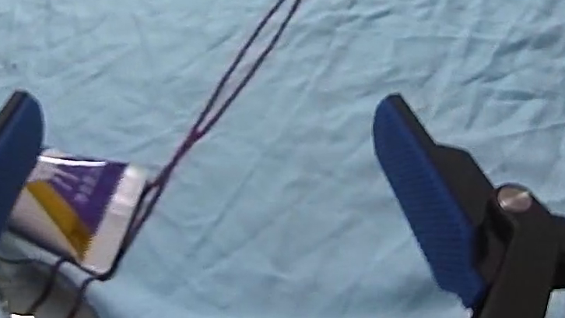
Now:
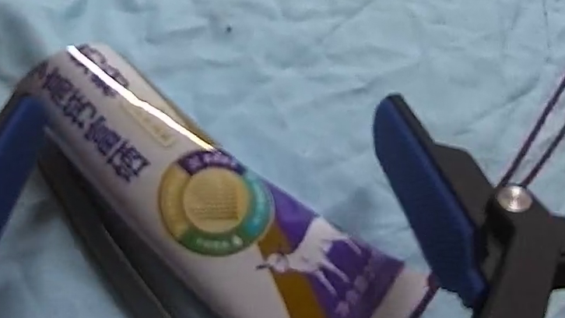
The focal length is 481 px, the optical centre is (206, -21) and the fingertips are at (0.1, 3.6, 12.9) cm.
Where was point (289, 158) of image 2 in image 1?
[52, 128]
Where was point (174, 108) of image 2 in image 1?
out of view
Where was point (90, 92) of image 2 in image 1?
out of view
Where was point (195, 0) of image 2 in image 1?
out of view
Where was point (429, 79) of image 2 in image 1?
[145, 53]
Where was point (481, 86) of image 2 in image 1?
[185, 46]
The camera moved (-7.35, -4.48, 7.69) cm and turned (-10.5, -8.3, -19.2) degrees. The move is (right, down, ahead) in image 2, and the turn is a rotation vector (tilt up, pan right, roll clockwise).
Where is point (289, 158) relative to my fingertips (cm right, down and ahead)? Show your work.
Match in image 1: (52, 128)
Lens distortion: too large to triangulate
Estimated depth ≈ 13.2 cm
Right of the camera ≈ 2.4 cm
Down from the camera ≈ 5.2 cm
From the fingertips = (right, down, depth) − fingertips = (2.4, 5.2, 13.2) − (0.1, 3.6, 12.9) = (2.3, 1.6, 0.3) cm
Between the fingers? maybe
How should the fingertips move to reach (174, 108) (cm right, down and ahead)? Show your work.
Match in image 1: out of view, so can't triangulate
Estimated depth ≈ 11.7 cm
Right of the camera = (x − centre x) × depth / focal length = (174 − 206) × 11.7 / 481 = -0.8 cm
Down from the camera = (y − centre y) × depth / focal length = (108 − (-21)) × 11.7 / 481 = 3.1 cm
From the fingertips = (right, down, depth) − fingertips = (-0.8, 3.1, 11.7) − (0.1, 3.6, 12.9) = (-0.9, -0.5, -1.2) cm
Between the fingers? yes
